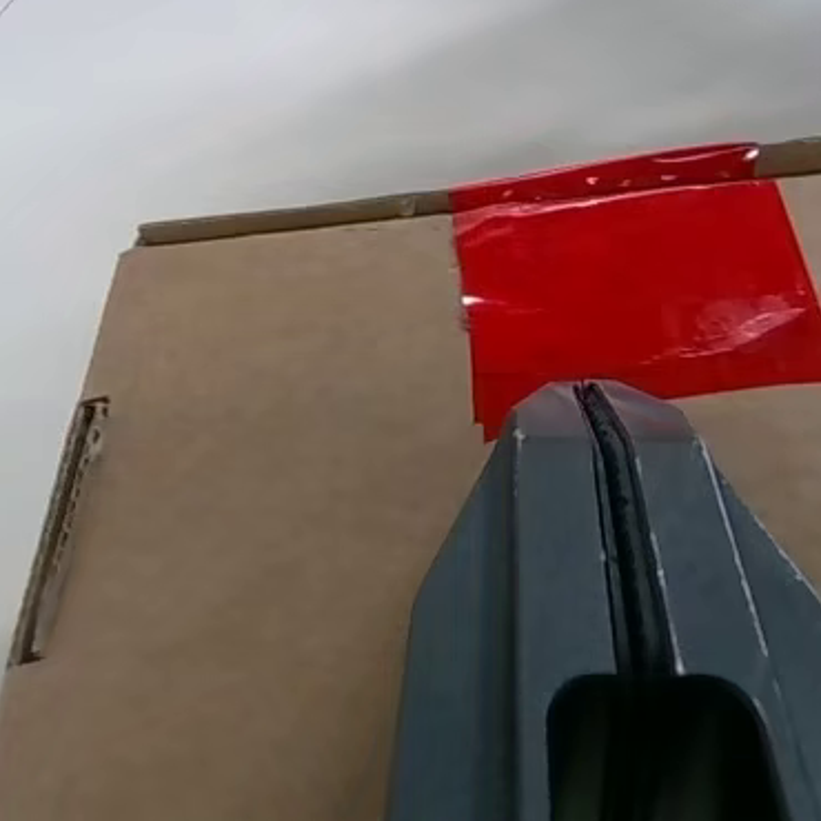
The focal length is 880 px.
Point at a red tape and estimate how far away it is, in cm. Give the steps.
Pixel: (669, 289)
Edge pixels: (467, 313), (802, 258)
Apparent size = sqrt((802 - 467)^2 + (313 - 258)^2) = 339 px
Real size: about 4.6 cm
Depth = focal length * real size / apparent size = 880 * 4.6 / 339 = 11.9 cm
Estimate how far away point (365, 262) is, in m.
0.126
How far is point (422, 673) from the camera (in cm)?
6.4
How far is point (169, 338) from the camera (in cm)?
12.1
